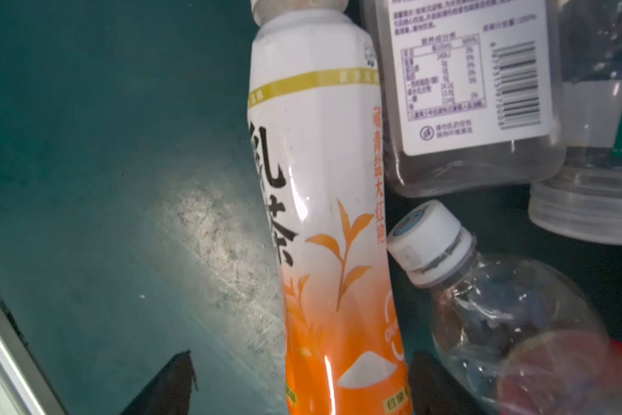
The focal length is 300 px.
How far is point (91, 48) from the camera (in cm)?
17.6
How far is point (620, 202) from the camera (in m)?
0.111
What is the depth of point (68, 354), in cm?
20.1
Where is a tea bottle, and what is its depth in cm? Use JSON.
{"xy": [328, 229], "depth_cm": 11.0}
